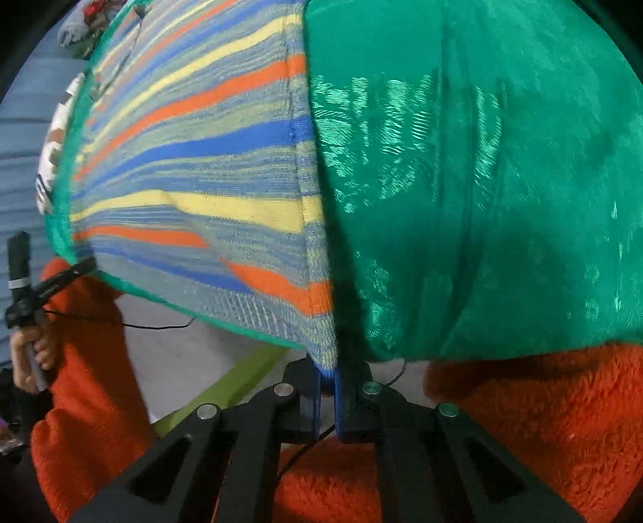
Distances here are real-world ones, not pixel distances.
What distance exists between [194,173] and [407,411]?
118 millimetres

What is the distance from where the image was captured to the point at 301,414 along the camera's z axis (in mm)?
71

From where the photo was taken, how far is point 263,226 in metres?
0.08

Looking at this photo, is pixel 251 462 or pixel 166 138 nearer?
pixel 251 462

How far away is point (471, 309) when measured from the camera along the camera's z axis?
0.239 ft

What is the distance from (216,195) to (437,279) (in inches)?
3.34

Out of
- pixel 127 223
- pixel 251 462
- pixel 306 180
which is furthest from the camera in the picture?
pixel 127 223

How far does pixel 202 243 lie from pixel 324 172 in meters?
0.07

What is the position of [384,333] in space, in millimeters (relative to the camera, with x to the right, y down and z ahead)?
(22, 21, 86)

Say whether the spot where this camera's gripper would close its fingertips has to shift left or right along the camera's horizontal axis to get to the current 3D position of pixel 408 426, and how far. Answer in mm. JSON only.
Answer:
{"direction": "right", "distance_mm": 23}

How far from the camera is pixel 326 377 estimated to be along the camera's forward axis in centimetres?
8.9

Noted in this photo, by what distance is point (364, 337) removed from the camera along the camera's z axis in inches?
3.50

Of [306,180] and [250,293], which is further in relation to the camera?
[250,293]

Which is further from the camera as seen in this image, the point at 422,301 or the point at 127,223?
the point at 127,223

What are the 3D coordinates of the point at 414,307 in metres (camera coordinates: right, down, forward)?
(0.030, 0.011, 0.078)

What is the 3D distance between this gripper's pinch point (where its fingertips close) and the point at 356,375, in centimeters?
4.5

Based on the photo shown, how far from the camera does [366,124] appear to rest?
0.06 m

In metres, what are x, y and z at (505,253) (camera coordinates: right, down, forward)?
(0.057, -0.007, 0.061)

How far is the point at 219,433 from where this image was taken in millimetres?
59

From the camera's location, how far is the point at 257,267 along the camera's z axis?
0.294 feet

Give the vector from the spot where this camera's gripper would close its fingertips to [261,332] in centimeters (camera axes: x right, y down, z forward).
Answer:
(-3.0, -1.0, -2.0)

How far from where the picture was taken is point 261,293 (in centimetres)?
9.4

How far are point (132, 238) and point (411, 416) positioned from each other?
176 mm

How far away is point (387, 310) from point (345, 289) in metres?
0.02

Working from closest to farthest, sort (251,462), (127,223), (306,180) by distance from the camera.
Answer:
1. (251,462)
2. (306,180)
3. (127,223)

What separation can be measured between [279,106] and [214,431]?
0.332ft
